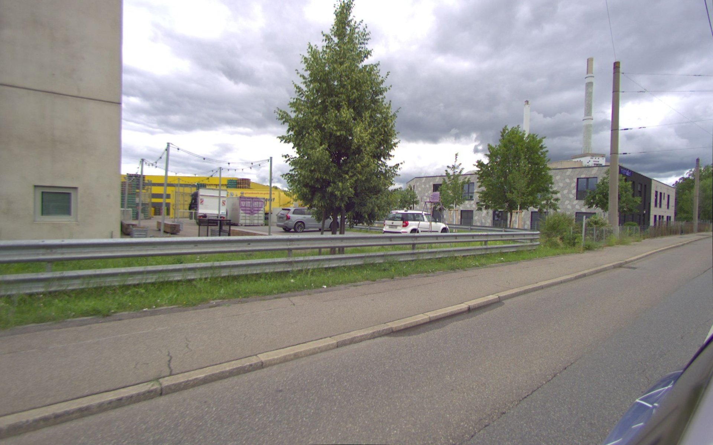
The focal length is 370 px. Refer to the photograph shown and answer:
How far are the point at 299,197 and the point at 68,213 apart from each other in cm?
556

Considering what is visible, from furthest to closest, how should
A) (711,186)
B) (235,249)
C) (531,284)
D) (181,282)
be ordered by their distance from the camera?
(711,186)
(531,284)
(235,249)
(181,282)

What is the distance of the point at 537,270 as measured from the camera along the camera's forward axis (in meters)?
10.2

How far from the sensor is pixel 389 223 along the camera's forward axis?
18659 millimetres

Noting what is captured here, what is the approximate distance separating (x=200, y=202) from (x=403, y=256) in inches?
993

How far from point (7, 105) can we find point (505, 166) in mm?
30467

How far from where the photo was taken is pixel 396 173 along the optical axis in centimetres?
1106

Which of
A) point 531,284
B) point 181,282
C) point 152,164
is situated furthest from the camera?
point 152,164

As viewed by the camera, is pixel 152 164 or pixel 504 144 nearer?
pixel 152 164

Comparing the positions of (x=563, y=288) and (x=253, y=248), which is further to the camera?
(x=563, y=288)

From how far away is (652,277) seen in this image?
32.7ft

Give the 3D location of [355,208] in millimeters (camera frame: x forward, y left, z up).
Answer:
(9998, -90, 242)

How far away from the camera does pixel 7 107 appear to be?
8119mm

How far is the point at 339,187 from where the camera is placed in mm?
9109

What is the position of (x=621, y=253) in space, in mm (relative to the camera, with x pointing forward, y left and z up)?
(16140, -11831, -1481)

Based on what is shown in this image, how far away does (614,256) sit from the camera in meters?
15.0

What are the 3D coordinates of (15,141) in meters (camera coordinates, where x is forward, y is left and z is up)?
(8.21, 7.48, 1.66)

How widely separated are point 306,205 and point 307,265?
6.63ft

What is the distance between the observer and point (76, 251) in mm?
5534

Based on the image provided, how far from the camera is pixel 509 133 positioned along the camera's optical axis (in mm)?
29111

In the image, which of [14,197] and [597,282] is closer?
[14,197]

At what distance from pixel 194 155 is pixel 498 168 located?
26.1 m

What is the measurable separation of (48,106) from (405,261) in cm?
928
